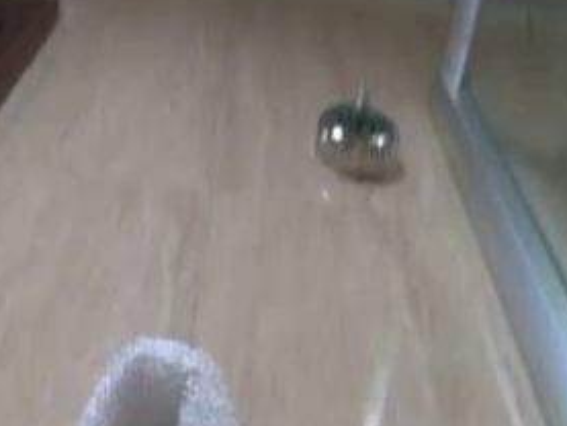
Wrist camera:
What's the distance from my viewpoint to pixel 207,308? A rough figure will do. The z-distance from the camera to pixel 207,308 is 531 mm.
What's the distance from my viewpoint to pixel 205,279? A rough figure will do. The z-distance from the camera to pixel 205,279 is 560 mm.
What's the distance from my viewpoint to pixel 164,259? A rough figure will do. The z-distance from the camera to pixel 164,259 is 570 mm.
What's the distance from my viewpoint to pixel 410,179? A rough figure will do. The z-distance from the camera to pixel 410,179 is 735 mm.
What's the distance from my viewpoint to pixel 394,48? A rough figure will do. The z-distance from the camera to pixel 394,48 is 1022 mm.
